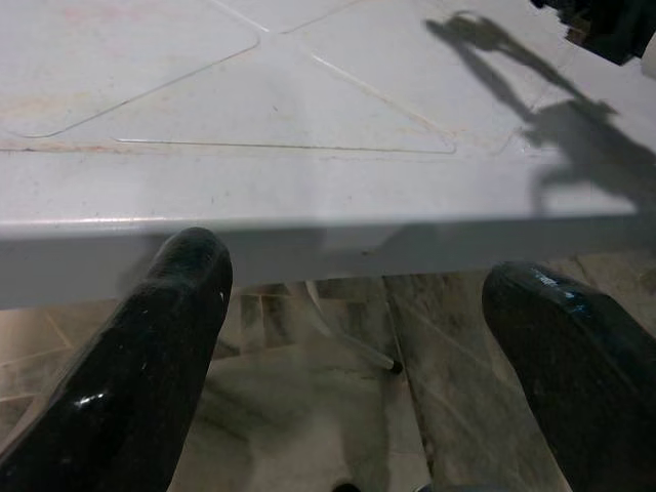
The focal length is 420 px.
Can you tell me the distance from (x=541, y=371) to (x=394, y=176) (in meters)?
0.09

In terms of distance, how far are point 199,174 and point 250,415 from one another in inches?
29.97

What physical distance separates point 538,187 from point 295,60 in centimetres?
11.6

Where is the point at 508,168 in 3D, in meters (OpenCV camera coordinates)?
(0.076, -0.035, 0.177)

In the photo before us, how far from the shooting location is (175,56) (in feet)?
0.51

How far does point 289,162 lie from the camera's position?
0.469ft

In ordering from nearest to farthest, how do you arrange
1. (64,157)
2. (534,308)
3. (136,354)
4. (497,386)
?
(136,354)
(534,308)
(64,157)
(497,386)

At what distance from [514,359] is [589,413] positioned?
23mm

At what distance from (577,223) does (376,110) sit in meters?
0.10

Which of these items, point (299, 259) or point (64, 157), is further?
point (299, 259)

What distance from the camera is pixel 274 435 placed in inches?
31.26

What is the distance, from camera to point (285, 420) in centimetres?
80.8

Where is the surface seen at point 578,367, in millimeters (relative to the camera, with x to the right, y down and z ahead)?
(41, 19, 69)

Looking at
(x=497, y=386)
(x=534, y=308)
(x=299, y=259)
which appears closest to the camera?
(x=534, y=308)

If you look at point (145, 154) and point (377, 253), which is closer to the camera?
point (145, 154)

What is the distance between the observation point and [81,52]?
143mm

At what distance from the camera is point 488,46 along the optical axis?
0.780ft

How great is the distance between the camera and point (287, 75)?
6.67 inches

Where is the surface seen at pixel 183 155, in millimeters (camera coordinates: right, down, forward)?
(-47, -31, 131)

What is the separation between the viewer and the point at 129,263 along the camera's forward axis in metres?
0.12

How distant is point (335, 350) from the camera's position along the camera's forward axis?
88.7cm

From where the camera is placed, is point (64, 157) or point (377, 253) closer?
point (64, 157)

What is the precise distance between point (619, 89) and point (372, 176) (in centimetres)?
19.9
